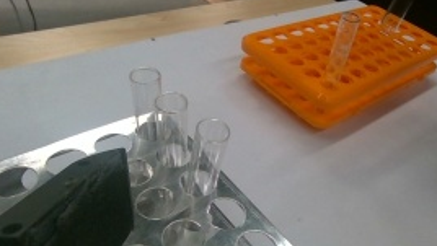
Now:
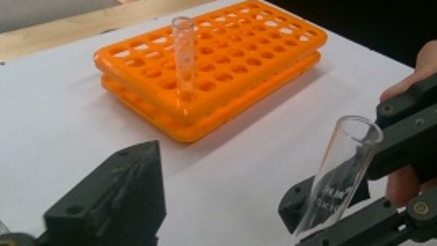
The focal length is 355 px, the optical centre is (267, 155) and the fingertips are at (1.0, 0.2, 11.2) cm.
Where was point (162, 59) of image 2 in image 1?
[301, 50]
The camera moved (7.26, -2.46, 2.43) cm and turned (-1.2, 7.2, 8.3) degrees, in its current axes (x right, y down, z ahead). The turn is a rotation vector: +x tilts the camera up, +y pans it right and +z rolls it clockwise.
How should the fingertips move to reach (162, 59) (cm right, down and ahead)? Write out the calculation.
Match in image 1: (301, 50)
Lens distortion: small
With the camera's turn undone = (301, 50) rotated by (1.2, -7.2, -8.3) degrees = (240, 41)
Shift in x = 240 - 162 = 78 px
Pixels from centre = 240 - 267 = -27 px
Depth = (focal length * move right - pixels from centre * move ahead) / shift = (355 * 7.26 - (-27) * 2.43) / 78 = (2577.3 - (-65.61)) / 78 = 2642.91 / 78 = 33.9 cm
Right of the camera = (x - centre x) * depth / focal length = (162 - 267) * 33.9 / 355 = -10.0 cm
Down from the camera = (y - centre y) * depth / focal length = (59 - 155) * 33.9 / 355 = -9.2 cm
From the fingertips = (right, down, depth) - fingertips = (-10.0, -9.2, 33.9) - (1.0, 0.2, 11.2) = (-11.0, -9.4, 22.7) cm
Between the fingers? no
